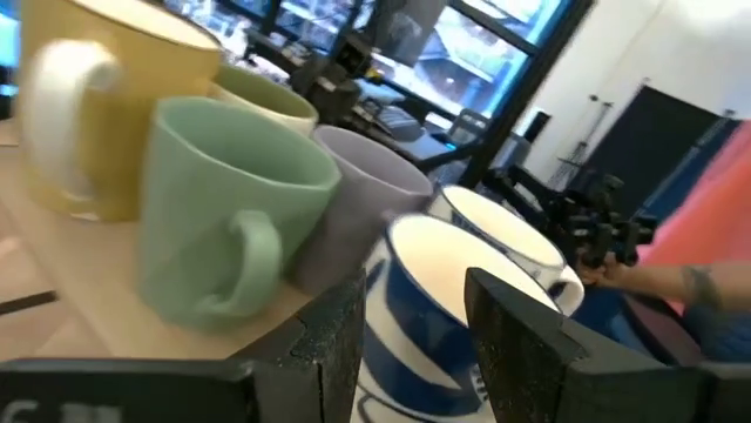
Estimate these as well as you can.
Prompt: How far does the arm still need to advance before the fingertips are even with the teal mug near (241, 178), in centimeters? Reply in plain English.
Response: The remaining forward travel before the fingers are even with the teal mug near (241, 178) is 5.0 cm.

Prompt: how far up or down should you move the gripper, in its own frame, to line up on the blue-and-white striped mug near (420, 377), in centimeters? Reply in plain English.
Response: In the tool frame, the vertical correction needed to align with the blue-and-white striped mug near (420, 377) is 4.3 cm down.

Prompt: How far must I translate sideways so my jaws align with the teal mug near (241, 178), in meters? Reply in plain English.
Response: The left/right displacement of the teal mug near (241, 178) relative to the tool tip is 0.065 m to the left.

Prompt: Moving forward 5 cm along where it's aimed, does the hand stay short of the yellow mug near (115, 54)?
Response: Yes.

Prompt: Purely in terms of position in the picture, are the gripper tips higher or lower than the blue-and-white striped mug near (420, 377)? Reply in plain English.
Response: The gripper tips are higher in the picture.

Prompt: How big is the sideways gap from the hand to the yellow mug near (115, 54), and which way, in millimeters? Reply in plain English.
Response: For the fingers to line up with the yellow mug near (115, 54), the hand should shift 133 mm to the left.

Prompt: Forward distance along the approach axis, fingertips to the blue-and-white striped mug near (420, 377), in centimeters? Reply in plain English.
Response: The forward offset of the blue-and-white striped mug near (420, 377) from the gripper's fingertips along the gripper's axis is 0.8 cm.

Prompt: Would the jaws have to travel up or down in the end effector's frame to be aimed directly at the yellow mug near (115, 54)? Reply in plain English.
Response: In the gripper's own frame, pointing straight at the yellow mug near (115, 54) requires the gripper to move up.

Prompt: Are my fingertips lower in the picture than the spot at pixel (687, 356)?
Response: No.

